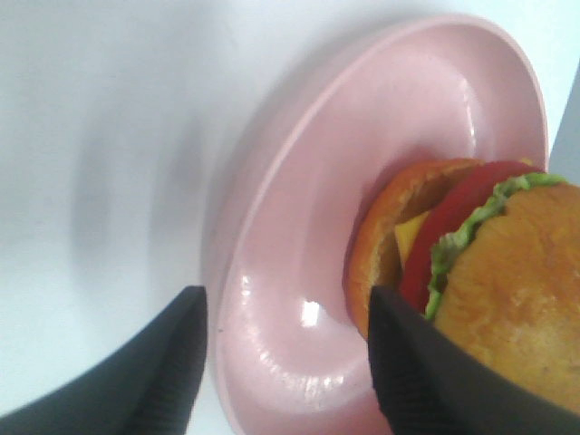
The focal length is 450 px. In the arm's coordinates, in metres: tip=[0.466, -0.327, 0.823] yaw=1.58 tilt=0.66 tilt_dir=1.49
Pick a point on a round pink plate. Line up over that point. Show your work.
Round pink plate: pixel (308, 181)
Where the gripper would land: (187, 234)
Offset right in the picture ≈ 0.050 m
Offset up in the picture ≈ 0.011 m
Picture right, in the arm's axes = (cos(yaw), sin(yaw)) = (cos(1.58), sin(1.58)) = (-0.009, 1.000)
Picture up, in the arm's axes = (-sin(yaw), cos(yaw)) = (-1.000, -0.009)
Move = offset right × picture right + offset up × picture up = 0.050 × (-0.009, 1.000) + 0.011 × (-1.000, -0.009) = (-0.011, 0.050) m
Target = tip + move = (0.466, -0.327) + (-0.011, 0.050) = (0.455, -0.277) m
Length of the move = √((-0.011)² + 0.050²) = 0.051 m
Lined up to begin with (within 0.02 m)? 0.051 ≥ 0.02, so no
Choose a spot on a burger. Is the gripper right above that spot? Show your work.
Burger: pixel (489, 273)
Where the gripper would land: (187, 234)
Offset right in the picture ≈ 0.077 m
Offset up in the picture ≈ -0.009 m
Picture right, in the arm's axes = (cos(yaw), sin(yaw)) = (cos(1.58), sin(1.58)) = (-0.009, 1.000)
Picture up, in the arm's axes = (-sin(yaw), cos(yaw)) = (-1.000, -0.009)
Move = offset right × picture right + offset up × picture up = 0.077 × (-0.009, 1.000) + (-0.009) × (-1.000, -0.009) = (0.008, 0.077) m
Target = tip + move = (0.466, -0.327) + (0.008, 0.077) = (0.474, -0.250) m
Length of the move = √(0.008² + 0.077²) = 0.077 m
Lined up (within 0.02 m)? 0.077 ≥ 0.02, so no
